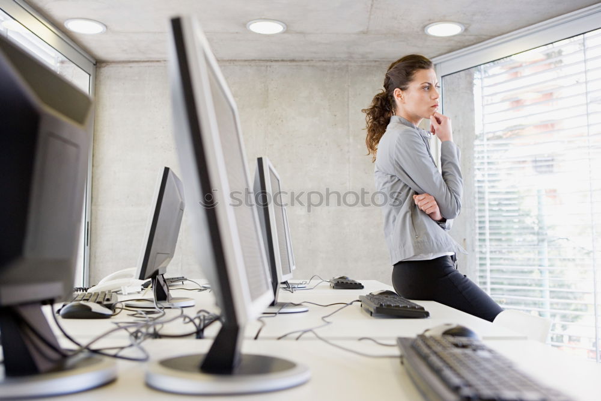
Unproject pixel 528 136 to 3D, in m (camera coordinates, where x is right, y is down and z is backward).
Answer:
(1.75, -0.49, -3.71)

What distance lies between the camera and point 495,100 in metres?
3.95

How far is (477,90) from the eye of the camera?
4121mm

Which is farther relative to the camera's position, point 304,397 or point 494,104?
point 494,104

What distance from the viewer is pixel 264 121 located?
4.59 m

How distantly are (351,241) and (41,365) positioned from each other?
12.9 feet

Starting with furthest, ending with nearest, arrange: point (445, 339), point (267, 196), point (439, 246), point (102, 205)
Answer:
point (102, 205) > point (439, 246) > point (267, 196) > point (445, 339)

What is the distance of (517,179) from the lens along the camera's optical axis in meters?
3.78

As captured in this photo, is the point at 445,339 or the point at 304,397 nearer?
the point at 304,397

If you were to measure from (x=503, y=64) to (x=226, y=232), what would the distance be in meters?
3.96

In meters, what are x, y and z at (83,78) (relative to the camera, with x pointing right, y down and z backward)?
(-2.04, -1.15, -4.54)

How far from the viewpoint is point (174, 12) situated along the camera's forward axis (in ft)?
12.2

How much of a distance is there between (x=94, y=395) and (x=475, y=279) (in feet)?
12.7

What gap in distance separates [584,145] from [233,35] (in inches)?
111

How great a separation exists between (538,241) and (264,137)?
250cm

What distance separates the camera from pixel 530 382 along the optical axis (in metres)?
0.56

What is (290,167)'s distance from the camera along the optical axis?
455cm

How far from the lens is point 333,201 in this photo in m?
4.55

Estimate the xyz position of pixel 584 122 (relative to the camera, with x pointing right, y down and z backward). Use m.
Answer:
(1.99, -0.54, -3.38)

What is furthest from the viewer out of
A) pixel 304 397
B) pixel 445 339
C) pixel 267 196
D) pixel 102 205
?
pixel 102 205

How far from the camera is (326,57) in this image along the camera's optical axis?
14.8 feet

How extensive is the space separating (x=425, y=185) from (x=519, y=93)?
225cm

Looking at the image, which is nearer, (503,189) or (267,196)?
(267,196)
